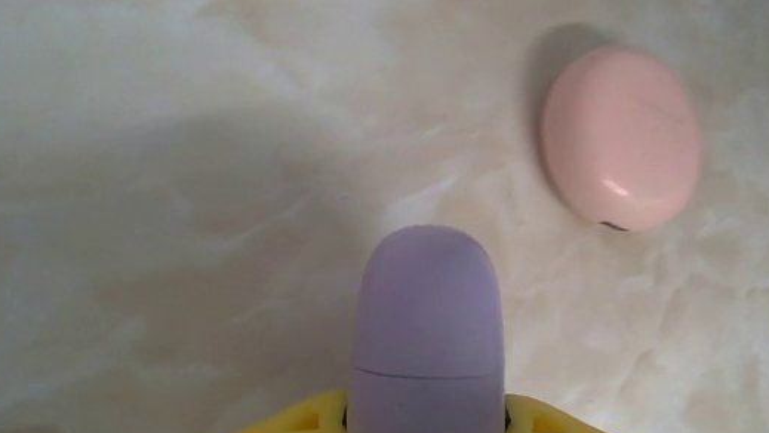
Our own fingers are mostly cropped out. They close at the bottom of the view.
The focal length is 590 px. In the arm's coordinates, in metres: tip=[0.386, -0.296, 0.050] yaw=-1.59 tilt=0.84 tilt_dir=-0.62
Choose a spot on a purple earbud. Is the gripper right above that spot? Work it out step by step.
Purple earbud: pixel (425, 393)
Going straight down, the gripper lands at: (346, 411)
Offset right in the picture ≈ -0.015 m, after correcting for the viewing angle (in raw pixels, the point is right of the landing spot)
Offset up in the picture ≈ 0.008 m
Picture right, in the arm's axes = (cos(yaw), sin(yaw)) = (cos(-1.59), sin(-1.59)) = (-0.019, -1.000)
Picture up, in the arm's axes = (-sin(yaw), cos(yaw)) = (1.000, -0.019)
Move = offset right × picture right + offset up × picture up = -0.015 × (-0.019, -1.000) + 0.008 × (1.000, -0.019) = (0.008, 0.015) m
New position = tip + move = (0.386, -0.296) + (0.008, 0.015) = (0.394, -0.281) m
Distance to move = √(0.008² + 0.015²) = 0.017 m
Lined up (within 0.02 m)? 0.017 < 0.02, so yes
